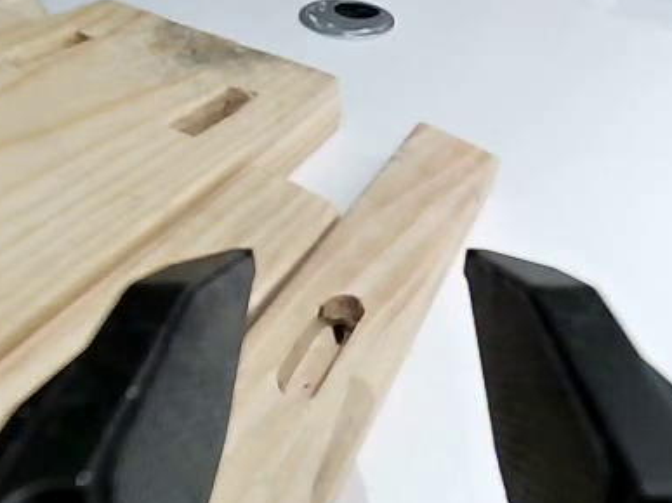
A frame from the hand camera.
(1) Please tell me the depth of the spot at pixel column 374, row 387 as seen from the camera. (in metres)
Solution: ~0.119 m
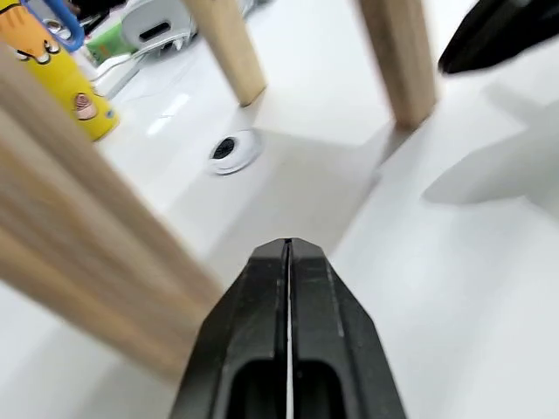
(2) Please tell me the depth of the spot at pixel column 307, row 297 as seen from the camera. (in metres)
Solution: ~0.064 m
